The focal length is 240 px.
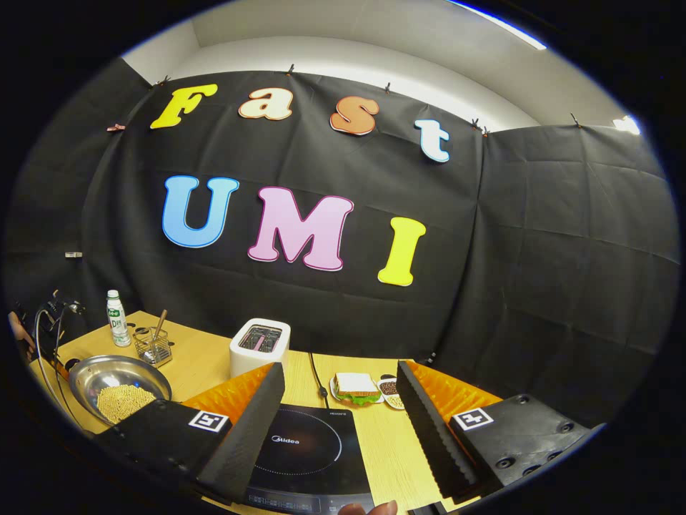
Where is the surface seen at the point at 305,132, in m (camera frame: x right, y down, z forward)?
(-0.150, -0.580, 0.809)

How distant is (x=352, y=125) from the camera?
0.85m

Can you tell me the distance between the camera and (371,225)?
888mm

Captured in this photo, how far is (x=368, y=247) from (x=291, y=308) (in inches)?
15.62

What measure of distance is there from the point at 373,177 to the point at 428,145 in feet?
1.23

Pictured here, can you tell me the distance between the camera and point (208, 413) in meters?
0.06

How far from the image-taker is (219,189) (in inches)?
29.55

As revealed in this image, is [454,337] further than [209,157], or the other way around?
[454,337]

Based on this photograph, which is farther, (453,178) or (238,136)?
(453,178)

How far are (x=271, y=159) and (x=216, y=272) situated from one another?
53.8cm

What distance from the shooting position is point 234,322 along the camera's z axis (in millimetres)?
806

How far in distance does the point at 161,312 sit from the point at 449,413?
1039mm

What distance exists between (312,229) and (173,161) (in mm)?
699

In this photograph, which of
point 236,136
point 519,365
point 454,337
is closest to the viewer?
point 519,365

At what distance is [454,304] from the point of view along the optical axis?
3.265 ft

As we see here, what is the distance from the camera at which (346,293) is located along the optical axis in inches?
34.81

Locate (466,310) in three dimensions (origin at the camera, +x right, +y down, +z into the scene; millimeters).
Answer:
(569, 272, 922)

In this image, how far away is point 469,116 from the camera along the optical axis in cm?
99.9

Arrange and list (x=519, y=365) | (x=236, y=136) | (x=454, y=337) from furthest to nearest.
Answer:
(x=454, y=337), (x=236, y=136), (x=519, y=365)

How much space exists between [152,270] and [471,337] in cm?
140.0

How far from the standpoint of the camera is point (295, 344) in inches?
33.66

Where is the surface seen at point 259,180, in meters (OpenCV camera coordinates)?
(-0.314, -0.331, 0.787)
